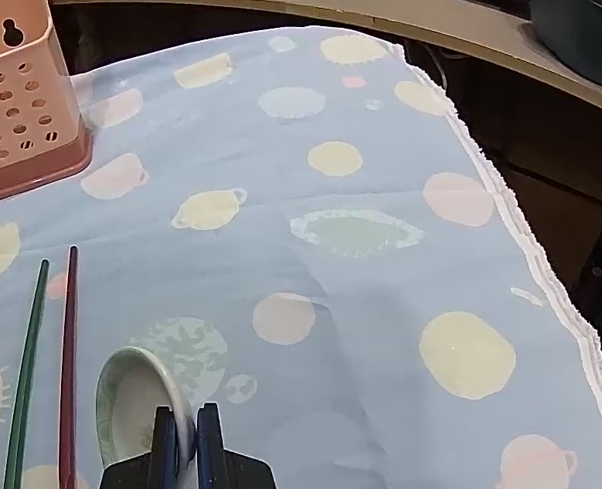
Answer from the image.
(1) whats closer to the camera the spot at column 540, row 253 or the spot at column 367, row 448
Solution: the spot at column 367, row 448
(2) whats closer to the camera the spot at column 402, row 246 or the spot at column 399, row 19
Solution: the spot at column 402, row 246
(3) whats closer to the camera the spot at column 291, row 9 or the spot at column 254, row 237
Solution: the spot at column 254, row 237
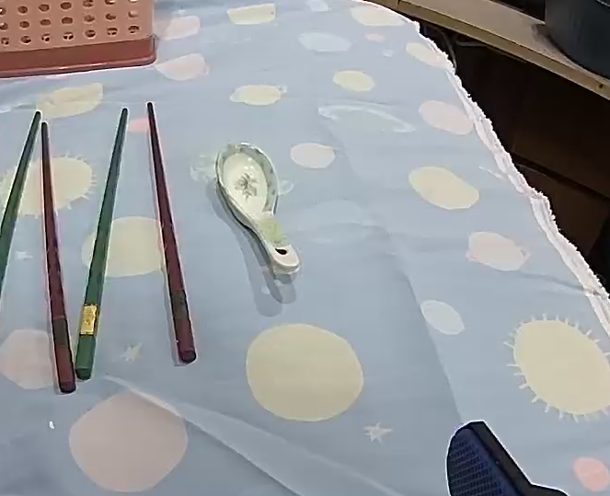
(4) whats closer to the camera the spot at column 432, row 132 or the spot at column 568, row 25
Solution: the spot at column 432, row 132
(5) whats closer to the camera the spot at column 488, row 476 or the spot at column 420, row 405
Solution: the spot at column 488, row 476
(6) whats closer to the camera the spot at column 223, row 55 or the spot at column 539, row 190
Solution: the spot at column 223, row 55
